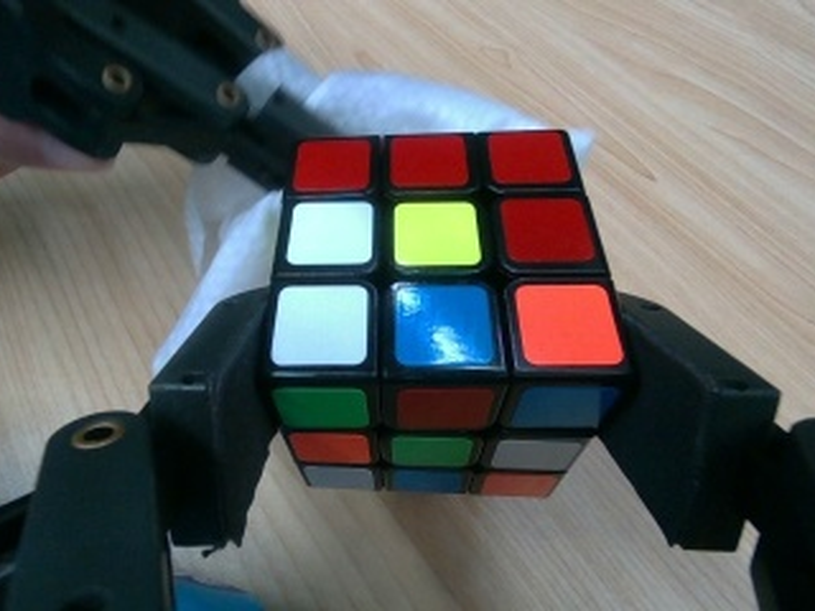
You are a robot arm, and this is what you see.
**Question:** Any idea how wide the multicoloured puzzle cube at pixel (449, 367) is?
A: 5 centimetres
B: 3 centimetres
**Answer:** A

**Question:** Please tell me the depth of the multicoloured puzzle cube at pixel (449, 367) as seen from the camera.
A: 4 centimetres
B: 7 centimetres
**Answer:** B

